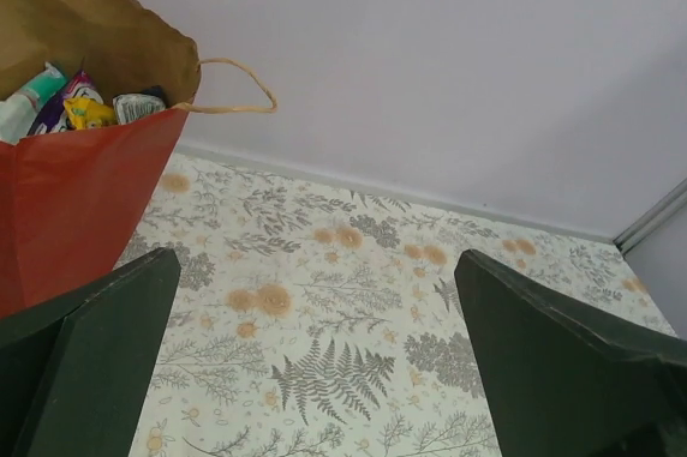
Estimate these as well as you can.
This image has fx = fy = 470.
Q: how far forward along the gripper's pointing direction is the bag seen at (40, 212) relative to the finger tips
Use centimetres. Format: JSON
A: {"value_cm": 10.2}
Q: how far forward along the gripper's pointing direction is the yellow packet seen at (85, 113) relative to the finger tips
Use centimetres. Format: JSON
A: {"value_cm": 29.1}
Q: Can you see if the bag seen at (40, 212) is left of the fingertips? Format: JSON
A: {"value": true}
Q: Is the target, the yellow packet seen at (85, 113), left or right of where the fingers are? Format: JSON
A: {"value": "left"}
